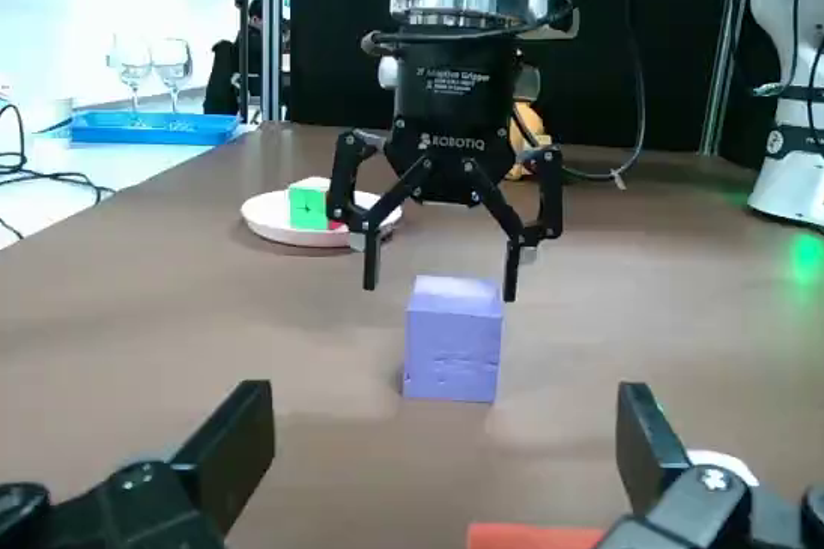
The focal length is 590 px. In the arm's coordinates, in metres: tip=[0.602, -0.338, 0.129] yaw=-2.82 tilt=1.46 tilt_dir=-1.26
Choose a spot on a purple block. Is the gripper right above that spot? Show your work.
Purple block: at (454, 336)
Spot straight below the gripper: below the image
Error right in the image ~ -0.004 m
Error up in the image ~ 0.187 m
Image right, in the arm's axes = (cos(yaw), sin(yaw)) = (cos(-2.82), sin(-2.82)) = (-0.949, -0.316)
Image up, in the arm's axes = (-sin(yaw), cos(yaw)) = (0.316, -0.949)
Move = error right * image right + error up * image up = -0.004 * (-0.949, -0.316) + 0.187 * (0.316, -0.949) = (0.063, -0.176) m
Goal = tip + move = (0.602, -0.338) + (0.063, -0.176) = (0.665, -0.514) m
Distance to move = sqrt(0.063**2 + (-0.176)**2) = 0.187 m
Lined up (within 0.02 m)? 0.187 >= 0.02, so no
